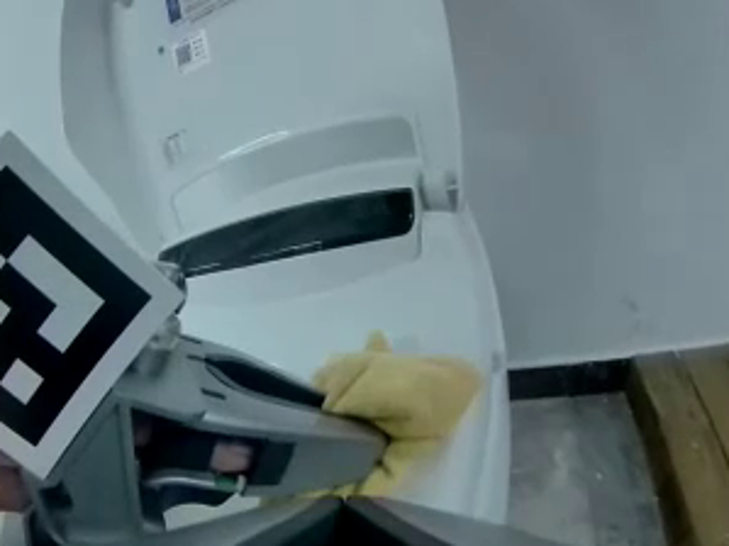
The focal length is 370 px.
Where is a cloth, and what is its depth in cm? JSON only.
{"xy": [405, 391], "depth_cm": 16.6}
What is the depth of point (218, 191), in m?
0.409
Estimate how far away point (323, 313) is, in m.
0.295
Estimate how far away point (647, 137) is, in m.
0.365
